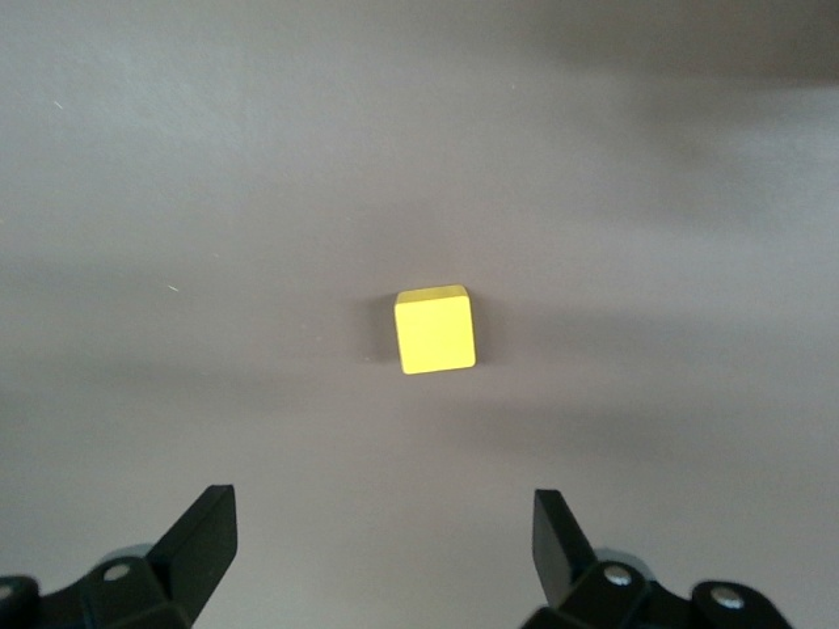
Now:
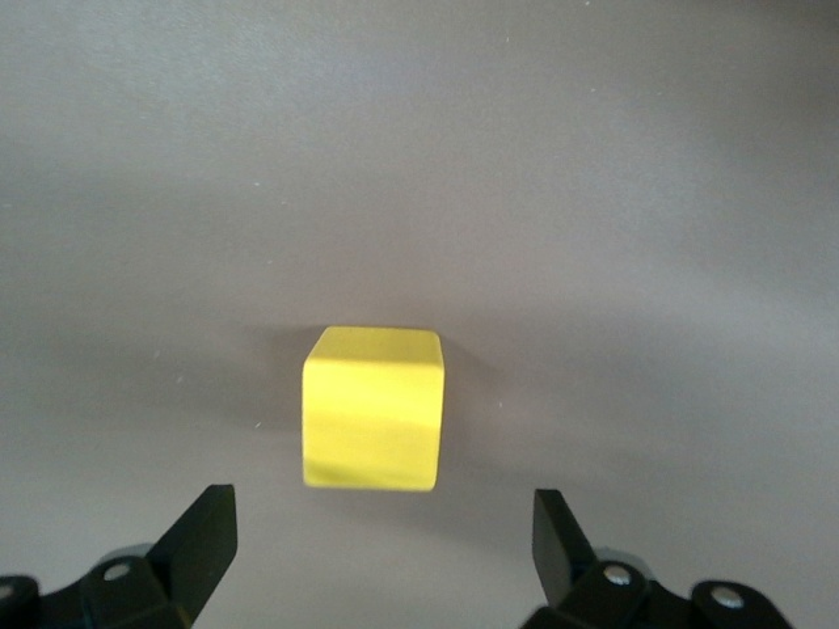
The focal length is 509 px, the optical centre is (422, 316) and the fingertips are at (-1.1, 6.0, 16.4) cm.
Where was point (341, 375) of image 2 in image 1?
[413, 309]
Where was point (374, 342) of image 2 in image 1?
[428, 293]
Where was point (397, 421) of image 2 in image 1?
[448, 339]
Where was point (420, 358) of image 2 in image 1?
[455, 295]
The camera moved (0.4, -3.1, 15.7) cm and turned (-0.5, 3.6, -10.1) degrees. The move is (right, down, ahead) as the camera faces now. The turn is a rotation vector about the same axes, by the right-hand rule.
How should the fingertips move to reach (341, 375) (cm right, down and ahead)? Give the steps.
Match in image 1: (413, 309)
Lens distortion: small
With the camera's turn undone = (413, 309) rotated by (0.5, -3.6, 10.1) degrees = (383, 300)
Shift in y = 300 - 375 = -75 px
Pixels from centre = 300 - 316 = -16 px
Depth = (focal length * move down - pixels from centre * move ahead) / shift = (509 * (-3.1) - (-16) * 15.7) / (-75) = (-1577.9 - (-251.2)) / (-75) = -1326.7 / (-75) = 17.7 cm
Right of the camera = (x - centre x) * depth / focal length = (341 - 422) * 17.7 / 509 = -2.8 cm
Down from the camera = (y - centre y) * depth / focal length = (375 - 316) * 17.7 / 509 = 2.1 cm
From the fingertips = (right, down, depth) - fingertips = (-2.8, 2.1, 17.7) - (-1.1, 6.0, 16.4) = (-1.7, -3.9, 1.3) cm
Is that point where the fingertips would close? no
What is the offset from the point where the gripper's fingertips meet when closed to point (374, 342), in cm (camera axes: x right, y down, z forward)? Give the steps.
Match in image 1: (428, 293)
Lens distortion: small
With the camera's turn undone = (428, 293) rotated by (0.5, -3.6, 10.1) degrees = (400, 287)
Shift in y = 287 - 342 = -55 px
Pixels from centre = 287 - 316 = -29 px
Depth = (focal length * move down - pixels from centre * move ahead) / shift = (509 * (-3.1) - (-29) * 15.7) / (-55) = (-1577.9 - (-455.3)) / (-55) = -1122.6 / (-55) = 20.4 cm
Right of the camera = (x - centre x) * depth / focal length = (374 - 422) * 20.4 / 509 = -1.9 cm
Down from the camera = (y - centre y) * depth / focal length = (342 - 316) * 20.4 / 509 = 1.0 cm
From the fingertips = (right, down, depth) - fingertips = (-1.9, 1.0, 20.4) - (-1.1, 6.0, 16.4) = (-0.8, -5.0, 4.0) cm
Is that point where the fingertips would close? no
